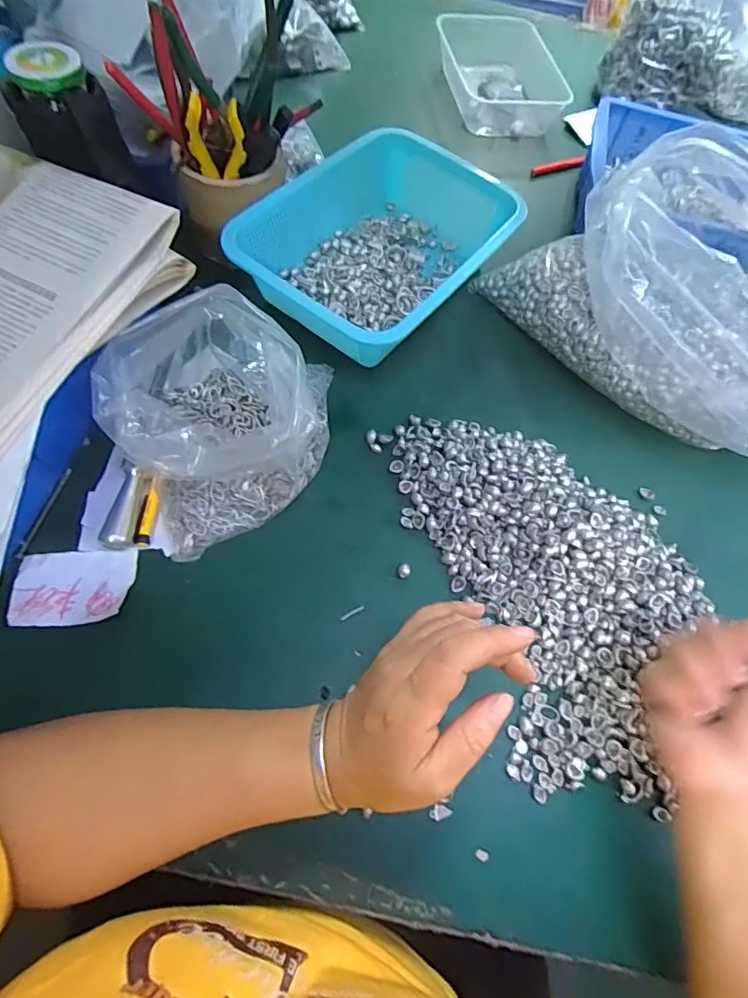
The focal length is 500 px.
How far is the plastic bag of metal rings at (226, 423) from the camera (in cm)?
38.6
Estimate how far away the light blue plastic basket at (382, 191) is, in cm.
49.8
